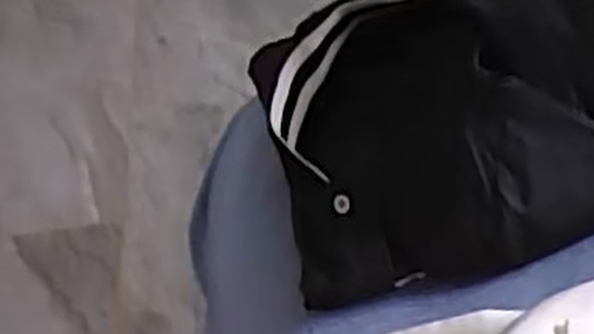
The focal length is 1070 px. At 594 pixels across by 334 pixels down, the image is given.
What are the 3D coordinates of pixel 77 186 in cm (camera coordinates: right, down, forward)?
(-34.8, 3.0, 175.0)

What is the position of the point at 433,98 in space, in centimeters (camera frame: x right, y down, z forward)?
(9.3, -4.7, 72.7)

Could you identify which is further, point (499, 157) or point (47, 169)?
point (47, 169)

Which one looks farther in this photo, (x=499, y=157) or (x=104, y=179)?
(x=104, y=179)

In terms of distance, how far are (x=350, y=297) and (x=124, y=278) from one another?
0.90 metres

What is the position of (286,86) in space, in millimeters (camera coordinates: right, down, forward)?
(-8, -61, 813)

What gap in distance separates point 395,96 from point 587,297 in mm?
198

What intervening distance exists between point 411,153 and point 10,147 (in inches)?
51.03

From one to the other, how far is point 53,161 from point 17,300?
32.3 cm

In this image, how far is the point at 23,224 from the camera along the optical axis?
175.9 cm

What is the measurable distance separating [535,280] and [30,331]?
94.6 centimetres

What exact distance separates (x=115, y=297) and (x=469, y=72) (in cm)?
88.1

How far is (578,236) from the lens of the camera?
741mm

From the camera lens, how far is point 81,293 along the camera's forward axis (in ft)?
5.00

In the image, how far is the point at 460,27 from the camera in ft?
2.54

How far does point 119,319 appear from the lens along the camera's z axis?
147.9 centimetres

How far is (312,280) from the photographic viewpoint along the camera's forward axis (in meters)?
0.72

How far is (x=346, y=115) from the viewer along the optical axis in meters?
0.76

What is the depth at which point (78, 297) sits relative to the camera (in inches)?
60.03

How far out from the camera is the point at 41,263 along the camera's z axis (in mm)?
1592
